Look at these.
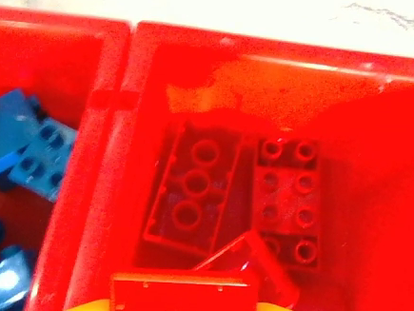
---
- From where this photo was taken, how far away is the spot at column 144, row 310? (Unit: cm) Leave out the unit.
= 7.7
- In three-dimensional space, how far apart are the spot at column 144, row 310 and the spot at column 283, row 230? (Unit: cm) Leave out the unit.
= 10.5
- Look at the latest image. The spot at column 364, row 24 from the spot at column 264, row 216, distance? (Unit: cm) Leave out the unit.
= 14.5
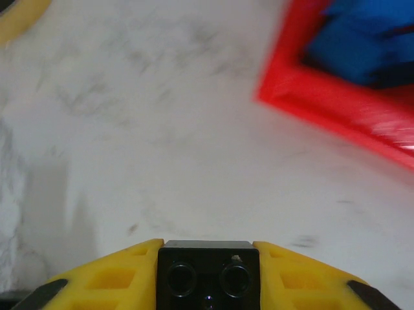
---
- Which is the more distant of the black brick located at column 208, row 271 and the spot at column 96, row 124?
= spot at column 96, row 124
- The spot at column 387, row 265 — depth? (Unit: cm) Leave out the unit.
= 15.3
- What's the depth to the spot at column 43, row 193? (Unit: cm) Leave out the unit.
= 19.3
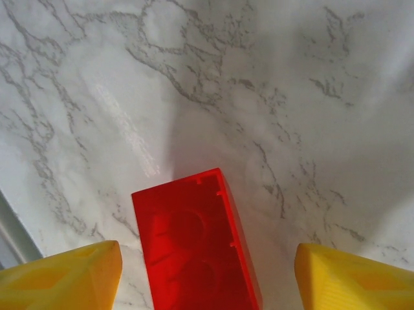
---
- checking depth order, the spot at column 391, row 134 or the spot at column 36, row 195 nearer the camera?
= spot at column 391, row 134
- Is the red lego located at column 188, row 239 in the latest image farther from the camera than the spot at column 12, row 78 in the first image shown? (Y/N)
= N
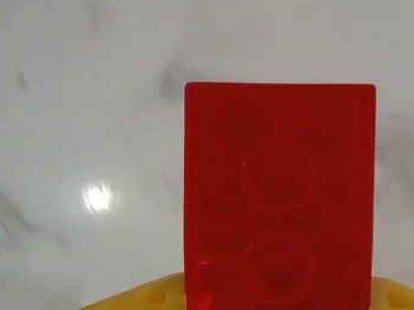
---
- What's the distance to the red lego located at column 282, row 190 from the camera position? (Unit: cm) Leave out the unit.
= 7.5
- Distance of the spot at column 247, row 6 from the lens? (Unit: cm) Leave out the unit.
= 16.3
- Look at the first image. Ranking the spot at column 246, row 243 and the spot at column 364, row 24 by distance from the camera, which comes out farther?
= spot at column 364, row 24
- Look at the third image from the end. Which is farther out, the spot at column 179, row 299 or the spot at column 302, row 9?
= spot at column 302, row 9
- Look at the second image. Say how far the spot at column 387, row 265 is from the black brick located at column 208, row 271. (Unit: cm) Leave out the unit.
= 13.8
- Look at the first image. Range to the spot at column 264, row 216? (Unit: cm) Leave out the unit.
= 17.4
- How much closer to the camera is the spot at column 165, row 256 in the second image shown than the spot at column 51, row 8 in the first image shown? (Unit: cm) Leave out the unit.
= 16.6
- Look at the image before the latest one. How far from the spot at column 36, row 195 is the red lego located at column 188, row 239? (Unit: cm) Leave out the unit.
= 7.6
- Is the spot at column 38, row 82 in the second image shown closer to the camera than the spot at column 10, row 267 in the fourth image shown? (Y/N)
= N
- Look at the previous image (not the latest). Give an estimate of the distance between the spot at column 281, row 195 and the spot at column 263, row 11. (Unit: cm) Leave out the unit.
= 6.6
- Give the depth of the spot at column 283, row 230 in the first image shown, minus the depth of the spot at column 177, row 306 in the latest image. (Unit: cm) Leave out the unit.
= 9.0
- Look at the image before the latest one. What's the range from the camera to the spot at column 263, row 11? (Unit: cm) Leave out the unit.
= 8.9
